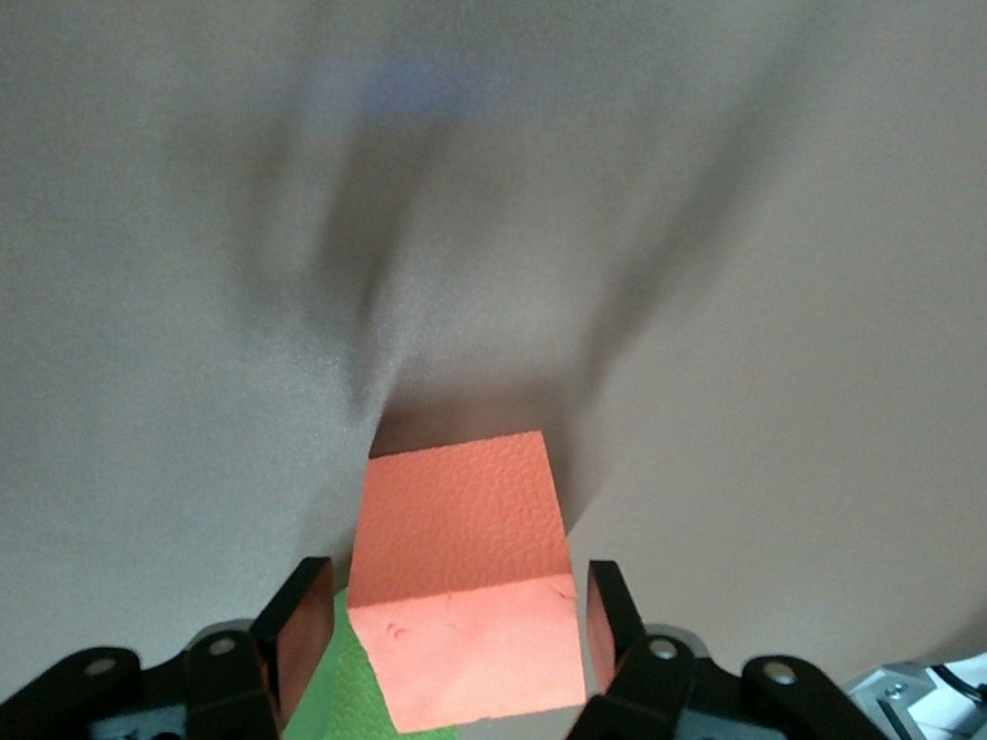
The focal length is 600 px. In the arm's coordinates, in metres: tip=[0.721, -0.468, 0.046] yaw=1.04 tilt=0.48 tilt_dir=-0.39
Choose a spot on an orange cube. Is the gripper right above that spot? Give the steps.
Orange cube: pixel (468, 595)
Where the gripper would land: (460, 602)
Gap right in the picture ≈ 0.002 m
Gap up in the picture ≈ 0.020 m
Picture right, in the arm's axes = (cos(yaw), sin(yaw)) = (cos(1.04), sin(1.04)) = (0.506, 0.862)
Picture up, in the arm's axes = (-sin(yaw), cos(yaw)) = (-0.862, 0.506)
Move = gap right × picture right + gap up × picture up = 0.002 × (0.506, 0.862) + 0.020 × (-0.862, 0.506) = (-0.016, 0.012) m
New position = tip + move = (0.721, -0.468) + (-0.016, 0.012) = (0.705, -0.456) m
Length of the move = √((-0.016)² + 0.012²) = 0.02000 m
Lined up (within 0.02 m)? 0.02000 ≥ 0.02, so no
